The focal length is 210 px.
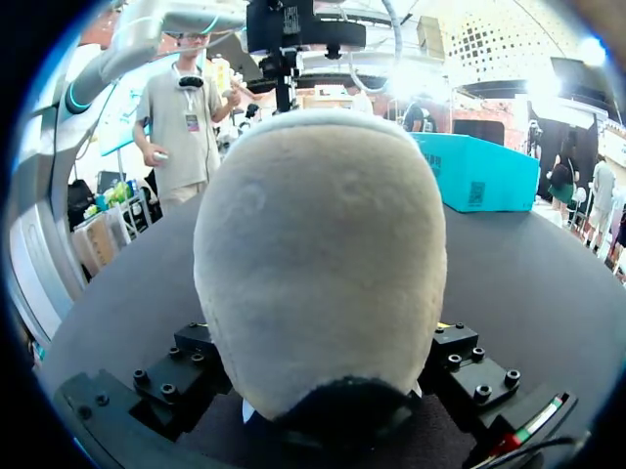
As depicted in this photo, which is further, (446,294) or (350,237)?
(446,294)

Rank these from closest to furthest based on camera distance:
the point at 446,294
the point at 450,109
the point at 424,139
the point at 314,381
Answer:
1. the point at 314,381
2. the point at 446,294
3. the point at 424,139
4. the point at 450,109

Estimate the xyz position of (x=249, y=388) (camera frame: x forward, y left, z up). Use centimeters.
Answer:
(4.7, 2.3, -4.5)

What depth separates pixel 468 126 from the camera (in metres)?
3.855

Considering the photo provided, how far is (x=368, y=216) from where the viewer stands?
0.045 meters

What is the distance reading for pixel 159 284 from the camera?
171mm

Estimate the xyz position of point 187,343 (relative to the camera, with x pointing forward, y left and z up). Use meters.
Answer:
(0.062, 0.057, -0.042)

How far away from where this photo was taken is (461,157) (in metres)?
0.288

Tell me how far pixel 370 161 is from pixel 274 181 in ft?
0.074

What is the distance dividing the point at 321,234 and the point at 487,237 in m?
0.300

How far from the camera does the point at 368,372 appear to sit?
1.74 inches

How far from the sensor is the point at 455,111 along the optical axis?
3.917 m

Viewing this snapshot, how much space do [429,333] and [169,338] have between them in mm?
174

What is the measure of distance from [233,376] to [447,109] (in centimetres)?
617.5

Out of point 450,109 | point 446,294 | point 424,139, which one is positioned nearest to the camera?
point 446,294

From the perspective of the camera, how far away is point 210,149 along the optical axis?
2.790 ft

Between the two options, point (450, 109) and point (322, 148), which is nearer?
point (322, 148)

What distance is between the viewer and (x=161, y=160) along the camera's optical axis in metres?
0.632

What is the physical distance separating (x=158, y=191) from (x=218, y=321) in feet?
3.309

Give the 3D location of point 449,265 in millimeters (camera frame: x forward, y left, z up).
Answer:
(188, -128, -26)

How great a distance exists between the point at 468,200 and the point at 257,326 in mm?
390

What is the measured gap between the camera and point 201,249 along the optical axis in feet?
0.162

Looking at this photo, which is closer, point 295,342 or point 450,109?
point 295,342
